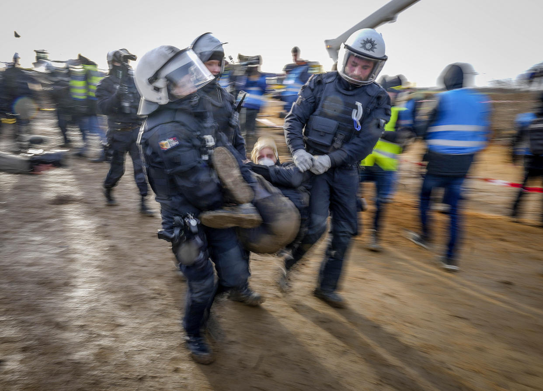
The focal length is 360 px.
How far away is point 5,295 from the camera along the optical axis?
3.27 m

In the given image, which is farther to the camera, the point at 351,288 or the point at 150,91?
the point at 351,288

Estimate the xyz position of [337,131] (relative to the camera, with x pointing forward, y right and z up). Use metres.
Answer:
(3.06, 0.56, 0.55)

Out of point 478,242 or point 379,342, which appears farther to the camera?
point 478,242

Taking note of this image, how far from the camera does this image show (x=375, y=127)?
2953mm

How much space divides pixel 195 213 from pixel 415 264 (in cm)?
298

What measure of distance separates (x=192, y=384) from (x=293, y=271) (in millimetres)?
1796

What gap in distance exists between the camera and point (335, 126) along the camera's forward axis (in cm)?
304

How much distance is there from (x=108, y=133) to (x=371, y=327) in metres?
4.58

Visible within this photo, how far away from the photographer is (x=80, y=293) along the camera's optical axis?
337 cm

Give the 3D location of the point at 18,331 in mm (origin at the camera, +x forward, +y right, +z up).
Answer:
(2779, -1955, -1054)

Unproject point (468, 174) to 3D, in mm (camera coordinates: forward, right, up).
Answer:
(4117, 2255, 235)

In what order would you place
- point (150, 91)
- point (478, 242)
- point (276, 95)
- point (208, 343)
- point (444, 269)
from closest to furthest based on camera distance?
point (150, 91)
point (208, 343)
point (444, 269)
point (478, 242)
point (276, 95)

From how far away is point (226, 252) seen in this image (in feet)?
8.25

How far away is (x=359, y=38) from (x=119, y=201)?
16.2 feet

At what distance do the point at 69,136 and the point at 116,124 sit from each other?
7.98m

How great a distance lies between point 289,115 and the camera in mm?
3193

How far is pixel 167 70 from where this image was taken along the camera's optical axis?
7.24ft

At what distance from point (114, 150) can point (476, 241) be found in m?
5.41

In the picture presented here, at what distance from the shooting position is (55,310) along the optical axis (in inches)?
121

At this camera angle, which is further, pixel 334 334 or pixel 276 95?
pixel 276 95

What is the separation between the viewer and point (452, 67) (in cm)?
394

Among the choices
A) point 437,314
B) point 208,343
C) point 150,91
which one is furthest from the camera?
point 437,314
